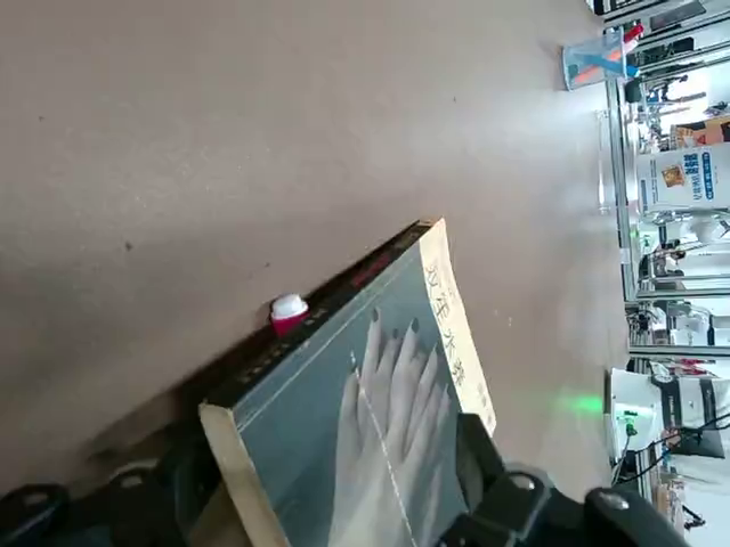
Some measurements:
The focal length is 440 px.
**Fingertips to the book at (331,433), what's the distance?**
0.8 cm

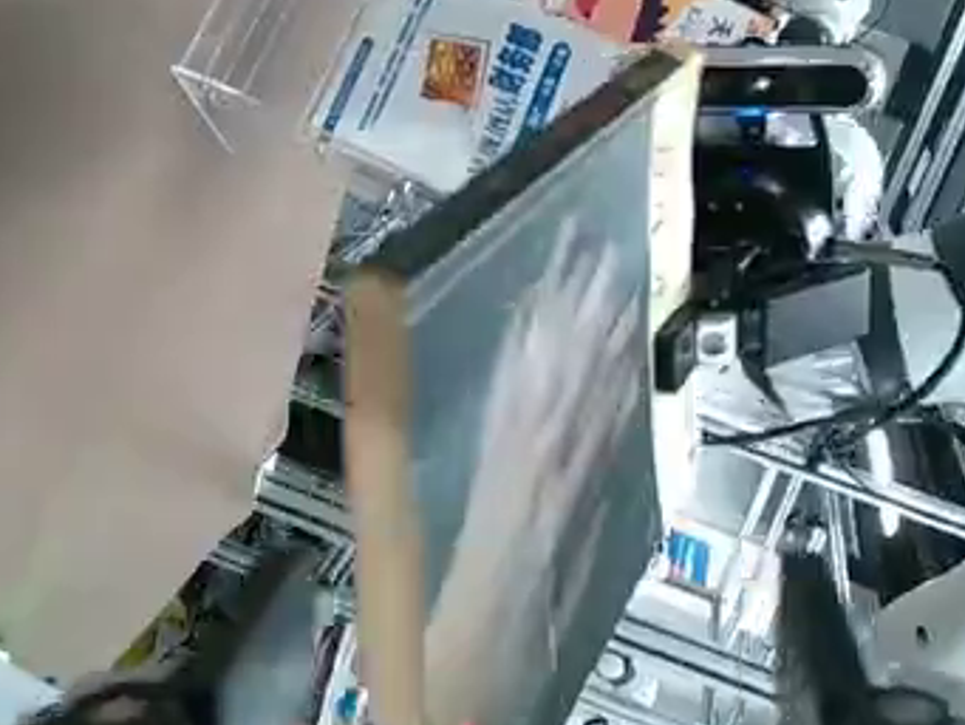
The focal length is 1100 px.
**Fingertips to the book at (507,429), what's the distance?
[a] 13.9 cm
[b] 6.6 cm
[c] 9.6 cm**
c

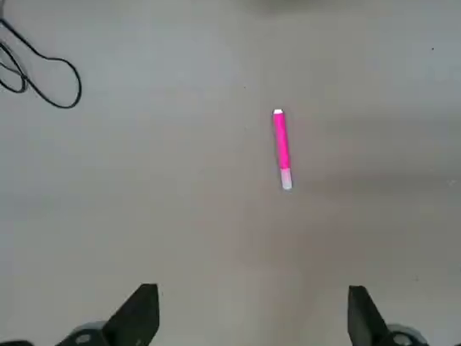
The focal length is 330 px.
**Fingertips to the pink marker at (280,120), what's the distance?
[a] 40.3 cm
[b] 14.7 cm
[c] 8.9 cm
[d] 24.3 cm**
a

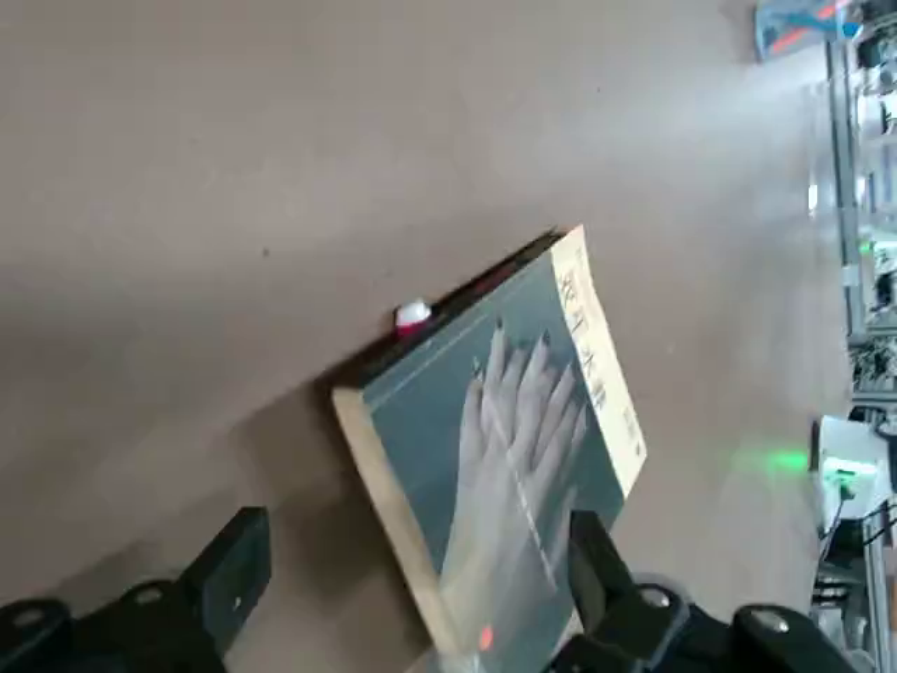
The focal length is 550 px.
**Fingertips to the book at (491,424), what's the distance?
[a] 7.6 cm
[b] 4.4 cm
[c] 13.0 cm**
a

